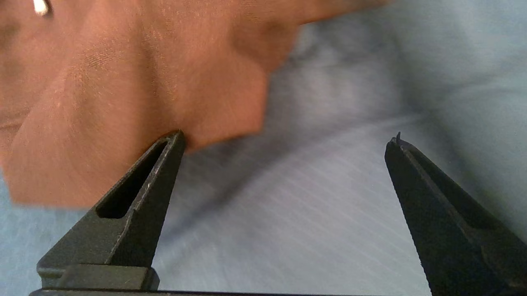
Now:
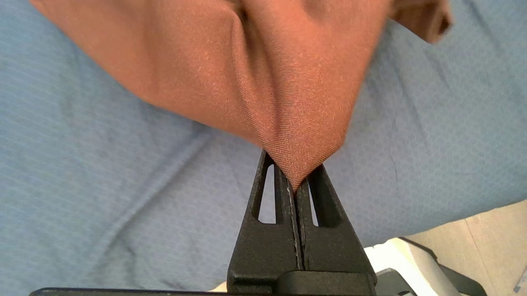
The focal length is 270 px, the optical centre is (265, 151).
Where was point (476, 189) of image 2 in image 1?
out of view
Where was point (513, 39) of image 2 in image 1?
out of view
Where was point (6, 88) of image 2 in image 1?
out of view
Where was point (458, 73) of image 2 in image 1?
out of view
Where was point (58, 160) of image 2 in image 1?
out of view
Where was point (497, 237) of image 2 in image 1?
out of view
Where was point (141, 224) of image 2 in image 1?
out of view
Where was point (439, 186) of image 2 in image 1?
out of view
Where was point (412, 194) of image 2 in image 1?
out of view
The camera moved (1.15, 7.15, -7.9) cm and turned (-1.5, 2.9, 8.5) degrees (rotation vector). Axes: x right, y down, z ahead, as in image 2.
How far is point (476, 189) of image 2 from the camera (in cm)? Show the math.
In image 1: out of view, so can't triangulate
Estimated depth ≈ 26.3 cm
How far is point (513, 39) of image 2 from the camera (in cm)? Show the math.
In image 1: out of view, so can't triangulate
Estimated depth ≈ 26.7 cm
